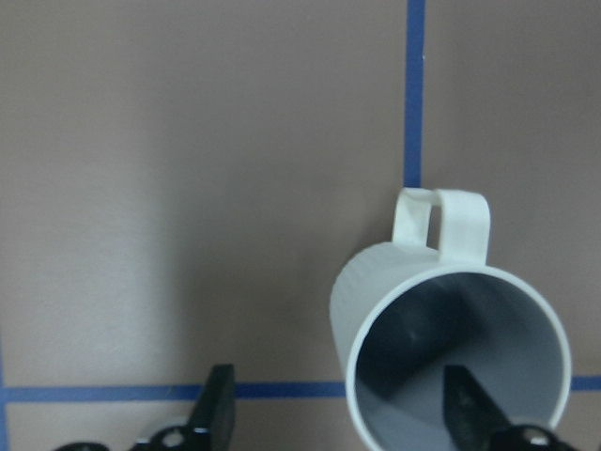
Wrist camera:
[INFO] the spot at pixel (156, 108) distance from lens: 22.9 centimetres.
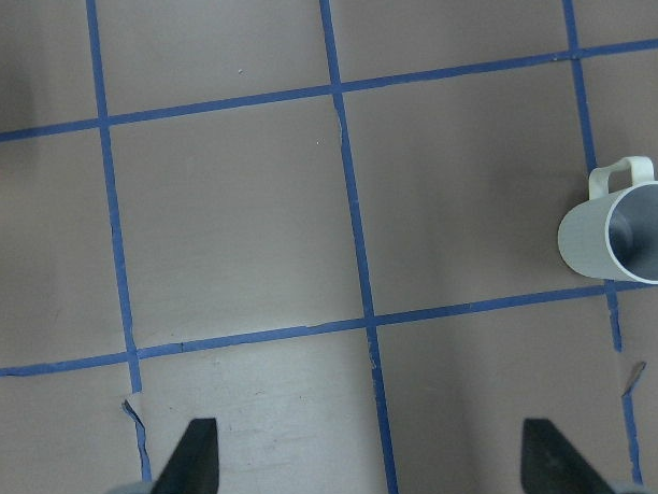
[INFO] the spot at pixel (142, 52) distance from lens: 51.2 centimetres.
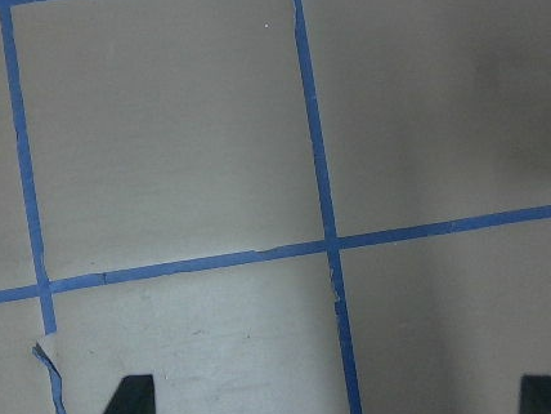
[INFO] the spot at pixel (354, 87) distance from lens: 48.9 centimetres.
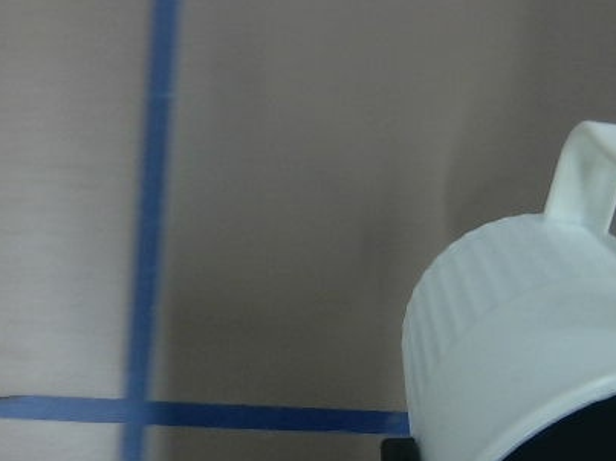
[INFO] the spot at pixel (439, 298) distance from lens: 17.9 centimetres.
